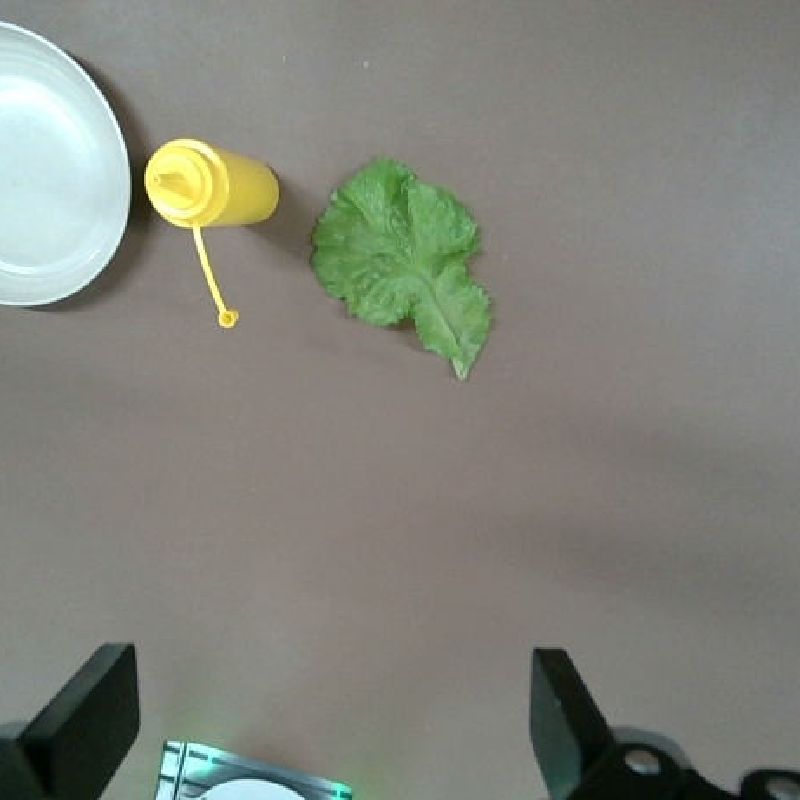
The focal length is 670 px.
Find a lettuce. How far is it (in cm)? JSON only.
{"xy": [393, 238], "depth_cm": 49.7}
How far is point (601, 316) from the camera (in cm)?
51.5
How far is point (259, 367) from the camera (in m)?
0.548
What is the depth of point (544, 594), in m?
0.591
